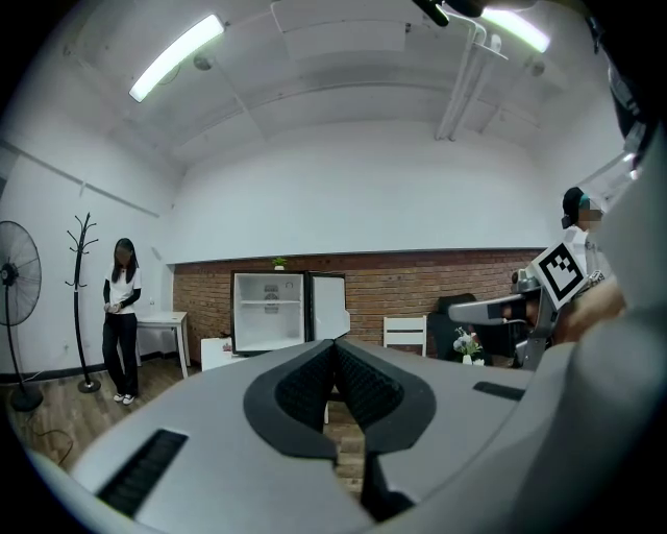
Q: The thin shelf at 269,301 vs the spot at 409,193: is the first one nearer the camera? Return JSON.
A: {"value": true}
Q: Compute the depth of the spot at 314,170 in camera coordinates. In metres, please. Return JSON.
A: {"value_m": 1.506}
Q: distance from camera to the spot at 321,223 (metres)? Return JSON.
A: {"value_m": 1.405}
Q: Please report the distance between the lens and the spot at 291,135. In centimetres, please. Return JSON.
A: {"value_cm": 166.0}
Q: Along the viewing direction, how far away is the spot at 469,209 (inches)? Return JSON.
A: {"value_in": 48.2}
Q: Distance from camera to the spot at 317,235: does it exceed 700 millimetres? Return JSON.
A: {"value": true}
